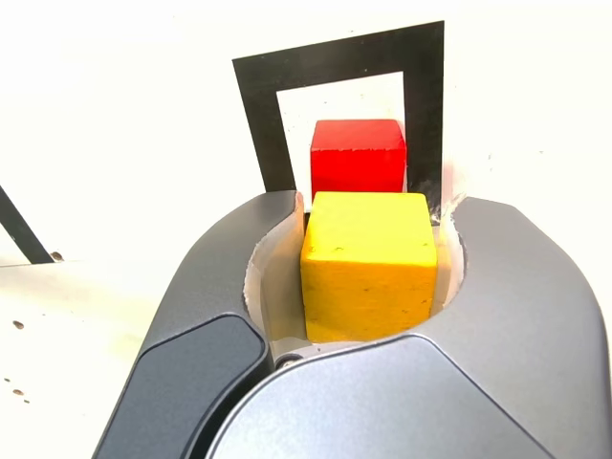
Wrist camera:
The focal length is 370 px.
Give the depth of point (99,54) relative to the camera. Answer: Maybe 184 mm.
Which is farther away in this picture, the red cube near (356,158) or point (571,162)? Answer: Point (571,162) is further away.
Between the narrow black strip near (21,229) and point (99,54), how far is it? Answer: Approximately 145 mm.
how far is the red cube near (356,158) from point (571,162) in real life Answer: It's about 118 mm.
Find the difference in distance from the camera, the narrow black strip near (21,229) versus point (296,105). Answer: It's 67 mm deeper.
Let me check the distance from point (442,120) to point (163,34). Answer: Somewhere around 140 mm.
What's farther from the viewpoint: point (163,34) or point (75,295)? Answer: Point (75,295) lies farther out.
